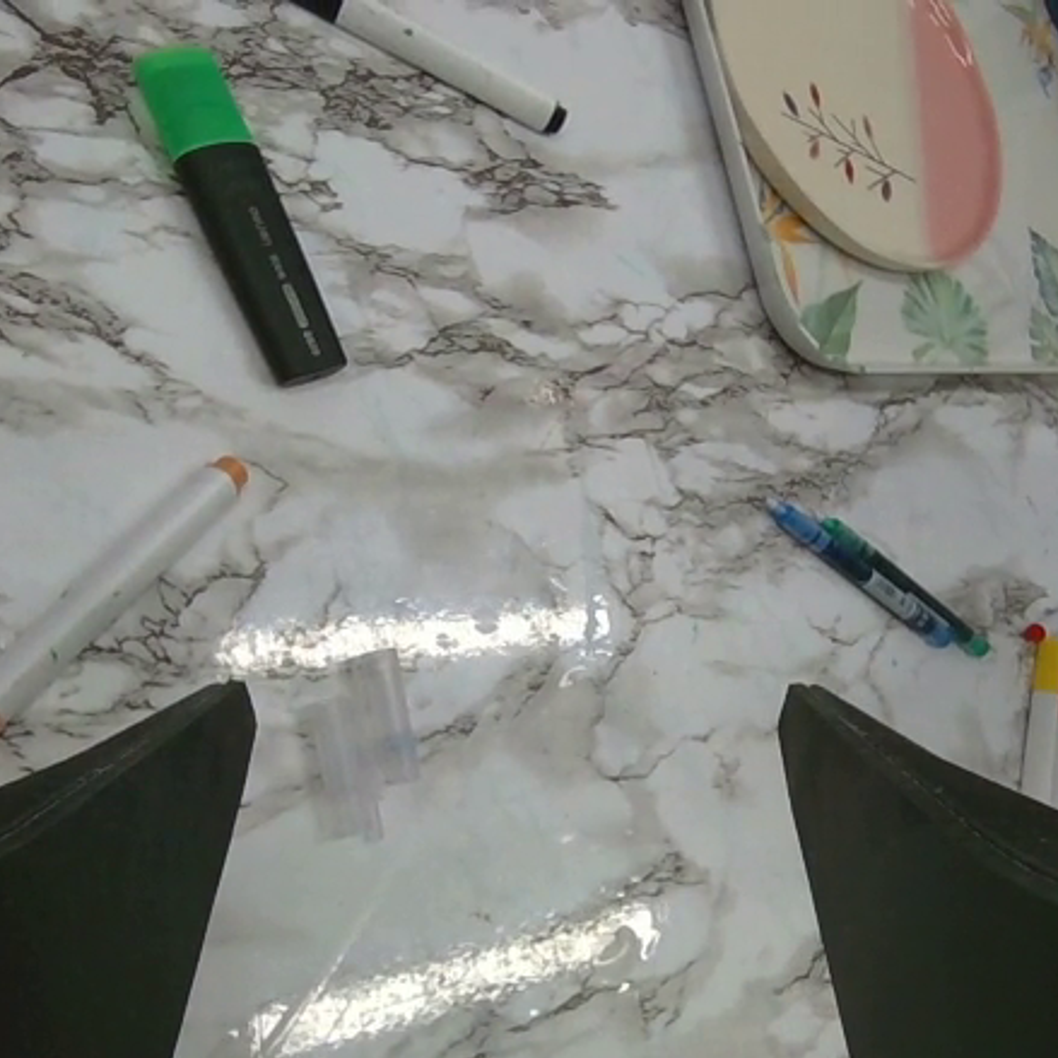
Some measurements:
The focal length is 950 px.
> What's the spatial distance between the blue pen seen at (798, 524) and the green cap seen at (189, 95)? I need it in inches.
Approximately 10.7 inches
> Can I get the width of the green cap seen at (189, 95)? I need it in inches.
Approximately 1.0 inches
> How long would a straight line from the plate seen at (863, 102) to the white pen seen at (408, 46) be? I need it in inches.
Approximately 10.1 inches
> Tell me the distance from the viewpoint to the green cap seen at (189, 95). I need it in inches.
Approximately 11.1 inches
